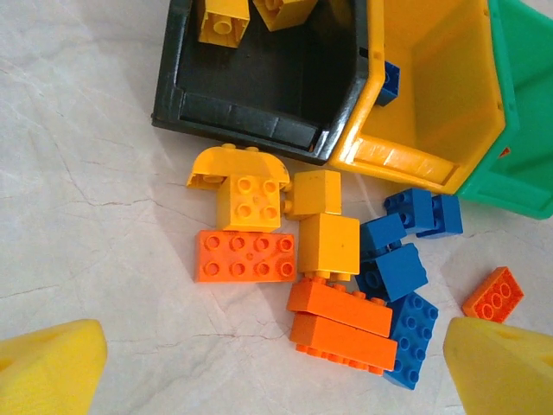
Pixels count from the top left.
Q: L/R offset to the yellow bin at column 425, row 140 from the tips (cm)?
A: right: 14.0 cm
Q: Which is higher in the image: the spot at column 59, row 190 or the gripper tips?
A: the spot at column 59, row 190
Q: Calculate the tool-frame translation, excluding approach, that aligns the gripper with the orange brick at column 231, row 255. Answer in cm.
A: left: 2.6 cm, down: 4.6 cm
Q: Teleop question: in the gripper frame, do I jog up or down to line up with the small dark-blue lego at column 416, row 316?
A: down
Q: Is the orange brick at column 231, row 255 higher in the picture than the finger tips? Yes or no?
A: yes
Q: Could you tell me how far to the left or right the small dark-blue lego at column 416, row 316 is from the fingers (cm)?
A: right: 10.7 cm
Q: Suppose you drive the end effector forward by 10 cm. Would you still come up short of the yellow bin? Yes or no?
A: yes
